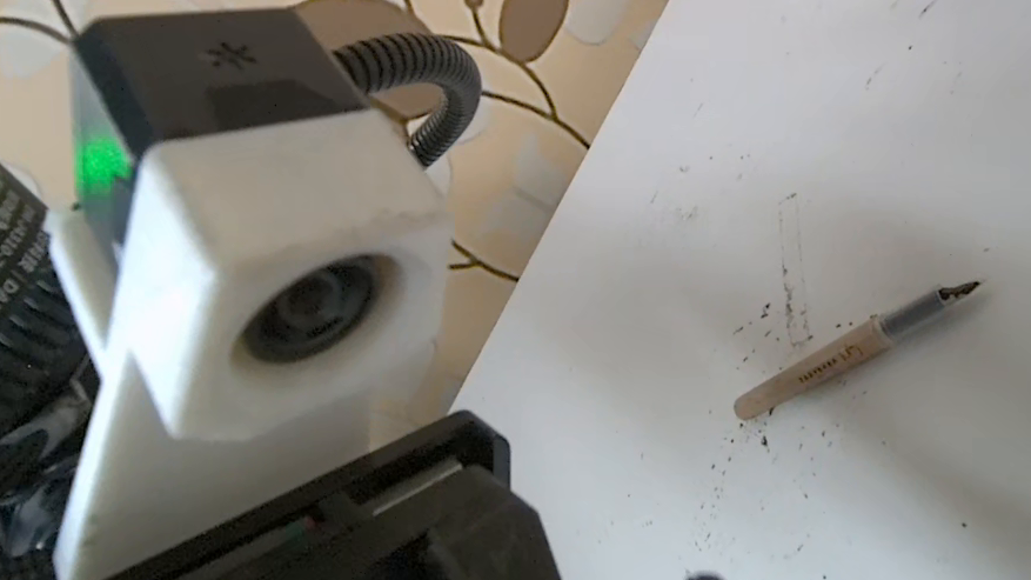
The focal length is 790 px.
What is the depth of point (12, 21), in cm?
56.4
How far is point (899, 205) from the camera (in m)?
0.346
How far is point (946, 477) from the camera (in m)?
0.269
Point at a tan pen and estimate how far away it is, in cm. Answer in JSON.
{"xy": [874, 337], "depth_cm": 31.1}
